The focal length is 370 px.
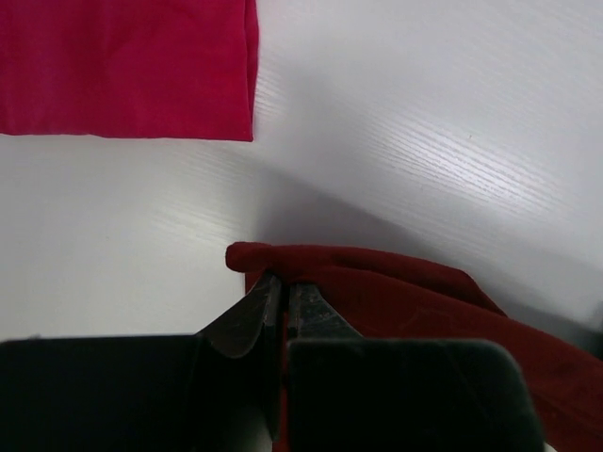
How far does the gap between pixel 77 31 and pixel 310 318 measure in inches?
9.15

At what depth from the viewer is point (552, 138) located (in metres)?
0.26

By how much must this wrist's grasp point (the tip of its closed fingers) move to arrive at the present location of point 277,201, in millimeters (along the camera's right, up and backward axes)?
(-14, 38, -125)

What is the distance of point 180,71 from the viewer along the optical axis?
226 mm

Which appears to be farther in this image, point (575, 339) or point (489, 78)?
point (575, 339)

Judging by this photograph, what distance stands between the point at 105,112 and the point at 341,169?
16.2 cm

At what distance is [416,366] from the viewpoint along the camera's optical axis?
0.03 meters

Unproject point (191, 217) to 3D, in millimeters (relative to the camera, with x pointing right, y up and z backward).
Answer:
(-85, 11, -277)

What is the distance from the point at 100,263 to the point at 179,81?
0.16 m

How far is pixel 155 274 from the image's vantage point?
29.3 centimetres

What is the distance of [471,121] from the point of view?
25.8cm

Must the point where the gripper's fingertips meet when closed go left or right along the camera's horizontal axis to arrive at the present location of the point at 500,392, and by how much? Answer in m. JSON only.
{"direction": "right", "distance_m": 0.023}

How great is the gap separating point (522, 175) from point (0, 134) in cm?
37.5

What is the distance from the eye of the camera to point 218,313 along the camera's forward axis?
0.31 meters

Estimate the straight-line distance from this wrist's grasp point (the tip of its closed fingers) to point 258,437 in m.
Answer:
0.08

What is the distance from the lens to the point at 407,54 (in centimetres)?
24.2

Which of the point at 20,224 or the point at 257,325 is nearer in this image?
the point at 257,325

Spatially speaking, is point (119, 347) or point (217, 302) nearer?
point (119, 347)

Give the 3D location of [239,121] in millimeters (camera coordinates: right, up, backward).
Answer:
(-42, 72, -242)

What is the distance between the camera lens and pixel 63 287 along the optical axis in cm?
29.6

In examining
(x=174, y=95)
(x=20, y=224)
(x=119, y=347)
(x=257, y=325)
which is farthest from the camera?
(x=20, y=224)

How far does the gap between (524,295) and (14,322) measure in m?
0.43

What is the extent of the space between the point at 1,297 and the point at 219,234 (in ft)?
0.62

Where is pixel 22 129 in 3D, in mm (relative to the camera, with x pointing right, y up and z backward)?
(-187, 68, -242)

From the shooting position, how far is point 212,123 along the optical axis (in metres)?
0.24

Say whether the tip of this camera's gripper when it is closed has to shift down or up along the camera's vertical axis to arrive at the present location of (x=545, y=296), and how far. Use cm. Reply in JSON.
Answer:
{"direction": "down", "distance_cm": 3.8}

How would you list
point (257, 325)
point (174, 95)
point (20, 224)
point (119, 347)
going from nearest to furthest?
point (119, 347) < point (257, 325) < point (174, 95) < point (20, 224)
